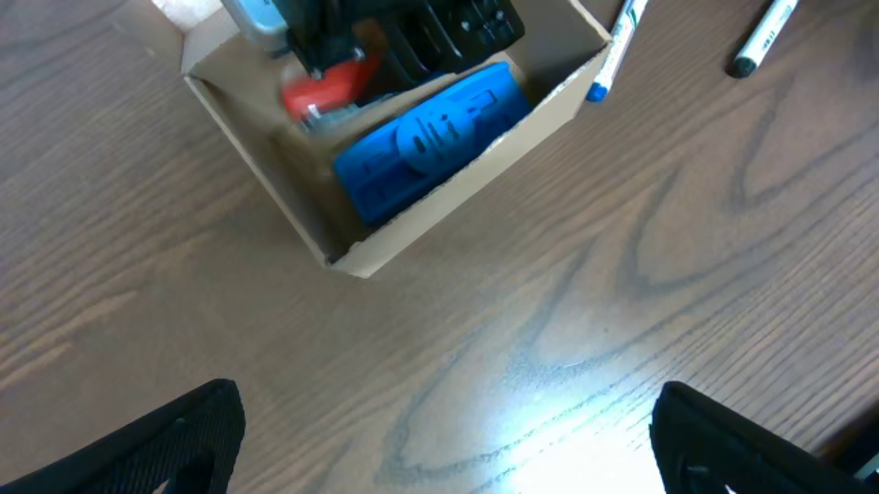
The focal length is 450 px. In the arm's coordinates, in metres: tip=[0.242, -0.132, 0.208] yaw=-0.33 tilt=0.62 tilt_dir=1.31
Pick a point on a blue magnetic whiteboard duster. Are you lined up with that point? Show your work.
Blue magnetic whiteboard duster: at (426, 144)
Going straight down, the gripper lands at: (455, 347)
Gap right in the picture: about -0.020 m
Gap up in the picture: about 0.136 m
Picture right, in the arm's axes = (cos(yaw), sin(yaw)) = (cos(-0.33), sin(-0.33)) = (0.946, -0.324)
Picture up, in the arm's axes = (-sin(yaw), cos(yaw)) = (0.324, 0.946)
Move = gap right * picture right + gap up * picture up = -0.020 * (0.946, -0.324) + 0.136 * (0.324, 0.946) = (0.025, 0.135) m
Goal = tip + move = (0.242, -0.132) + (0.025, 0.135) = (0.267, 0.003) m
Distance to move = sqrt(0.025^2 + 0.135^2) = 0.137 m
Lined up (within 0.02 m)? 0.137 >= 0.02, so no
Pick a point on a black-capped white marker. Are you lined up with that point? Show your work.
Black-capped white marker: at (764, 34)
Going straight down, the gripper lands at: (455, 347)
Gap right in the picture: about 0.219 m
Gap up in the picture: about 0.220 m
Picture right, in the arm's axes = (cos(yaw), sin(yaw)) = (cos(-0.33), sin(-0.33)) = (0.946, -0.324)
Picture up, in the arm's axes = (-sin(yaw), cos(yaw)) = (0.324, 0.946)
Move = gap right * picture right + gap up * picture up = 0.219 * (0.946, -0.324) + 0.220 * (0.324, 0.946) = (0.278, 0.137) m
Goal = tip + move = (0.242, -0.132) + (0.278, 0.137) = (0.520, 0.005) m
Distance to move = sqrt(0.278^2 + 0.137^2) = 0.310 m
Lined up (within 0.02 m)? 0.310 >= 0.02, so no
